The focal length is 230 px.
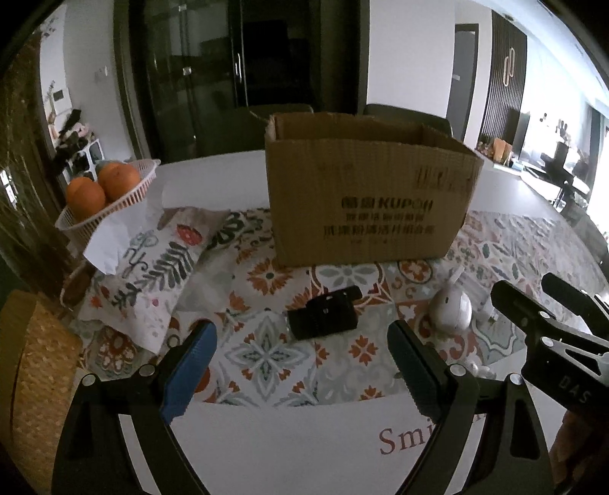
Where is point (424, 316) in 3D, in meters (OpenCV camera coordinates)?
(0.135, 0.063, 0.227)

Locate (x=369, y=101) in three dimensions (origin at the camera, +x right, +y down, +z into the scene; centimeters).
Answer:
(39.9, -93.1, 112.0)

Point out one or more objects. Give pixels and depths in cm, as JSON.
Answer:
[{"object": "silver-white computer mouse", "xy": [453, 308], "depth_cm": 19.8}, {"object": "patterned tissue pack", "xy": [149, 267], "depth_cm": 20.6}, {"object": "open cardboard box", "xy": [365, 206], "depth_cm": 21.7}]

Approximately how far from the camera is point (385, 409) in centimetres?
16.4

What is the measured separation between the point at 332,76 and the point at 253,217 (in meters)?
1.428

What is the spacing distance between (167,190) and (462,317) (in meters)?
0.570

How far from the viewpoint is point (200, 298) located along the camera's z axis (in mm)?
250

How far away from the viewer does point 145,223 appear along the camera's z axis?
0.229 metres

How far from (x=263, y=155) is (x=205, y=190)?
190mm

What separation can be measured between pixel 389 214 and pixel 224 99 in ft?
4.781

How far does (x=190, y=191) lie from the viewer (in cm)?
43.2

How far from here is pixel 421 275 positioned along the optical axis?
0.268 metres

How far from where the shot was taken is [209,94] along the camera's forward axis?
3.686 ft

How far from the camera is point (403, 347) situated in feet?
0.298

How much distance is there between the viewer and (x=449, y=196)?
0.208 m

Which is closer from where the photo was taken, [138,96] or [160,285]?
[160,285]

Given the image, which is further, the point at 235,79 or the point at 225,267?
the point at 235,79

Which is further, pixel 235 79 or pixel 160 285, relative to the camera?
pixel 235 79
